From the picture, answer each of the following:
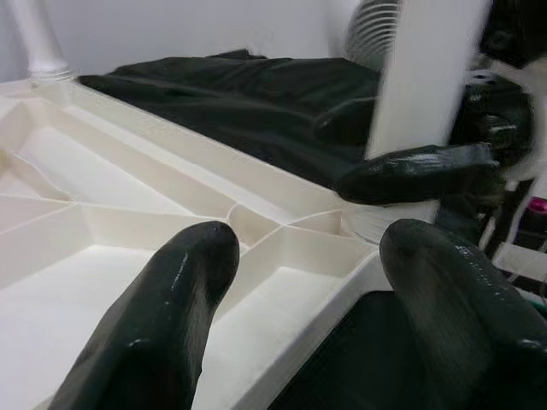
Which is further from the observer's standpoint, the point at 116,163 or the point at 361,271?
the point at 116,163

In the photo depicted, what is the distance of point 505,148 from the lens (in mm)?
175

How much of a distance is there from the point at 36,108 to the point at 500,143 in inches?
17.11

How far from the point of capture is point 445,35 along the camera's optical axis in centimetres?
14.2

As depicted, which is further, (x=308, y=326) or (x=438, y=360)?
(x=308, y=326)

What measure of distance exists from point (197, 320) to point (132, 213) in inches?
6.13

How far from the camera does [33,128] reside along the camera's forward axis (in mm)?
376

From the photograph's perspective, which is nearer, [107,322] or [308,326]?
[107,322]

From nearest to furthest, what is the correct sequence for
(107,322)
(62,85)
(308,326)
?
1. (107,322)
2. (308,326)
3. (62,85)

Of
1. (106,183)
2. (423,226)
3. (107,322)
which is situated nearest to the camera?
(107,322)

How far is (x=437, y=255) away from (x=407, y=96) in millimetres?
105

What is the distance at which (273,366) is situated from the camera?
0.135m

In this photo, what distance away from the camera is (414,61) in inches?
5.94

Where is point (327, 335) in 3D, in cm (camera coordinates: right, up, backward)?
(2.4, -6.5, -17.4)

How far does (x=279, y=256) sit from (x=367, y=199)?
0.204 ft

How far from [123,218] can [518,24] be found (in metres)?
0.223

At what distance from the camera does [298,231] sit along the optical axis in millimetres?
195

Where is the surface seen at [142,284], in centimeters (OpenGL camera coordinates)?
(-2.5, -1.5, -6.5)

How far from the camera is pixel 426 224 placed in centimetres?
9.0

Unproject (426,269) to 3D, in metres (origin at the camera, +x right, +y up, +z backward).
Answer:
(0.032, -0.014, -0.078)

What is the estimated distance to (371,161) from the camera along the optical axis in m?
0.163

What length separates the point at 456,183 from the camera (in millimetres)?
159

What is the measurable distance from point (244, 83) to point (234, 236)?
0.425 meters
